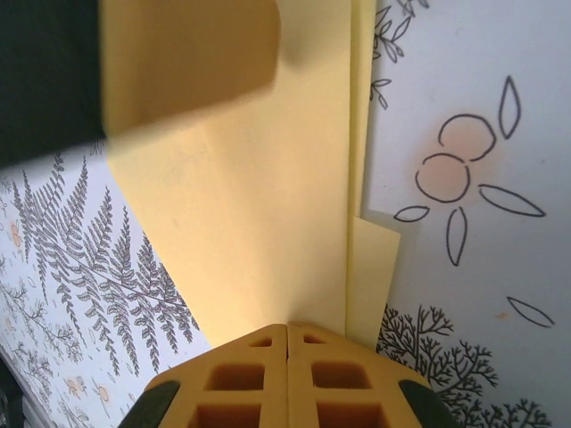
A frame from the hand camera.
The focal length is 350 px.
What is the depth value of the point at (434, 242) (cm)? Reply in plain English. From the lens, the point at (434, 242) is about 6.8 cm away.
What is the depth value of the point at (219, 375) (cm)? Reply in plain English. From the lens, the point at (219, 375) is about 7.1 cm away.
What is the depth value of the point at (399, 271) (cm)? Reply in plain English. From the lens, the point at (399, 271) is about 7.3 cm away.
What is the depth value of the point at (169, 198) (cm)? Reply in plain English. From the lens, the point at (169, 198) is about 11.2 cm away.
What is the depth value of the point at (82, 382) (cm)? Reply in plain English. From the lens, the point at (82, 382) is about 19.6 cm away.
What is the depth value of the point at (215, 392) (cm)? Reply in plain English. From the lens, the point at (215, 392) is about 6.0 cm away.
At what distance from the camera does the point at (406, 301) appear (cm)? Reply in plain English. The distance from the camera to the point at (406, 301) is 7.4 cm.
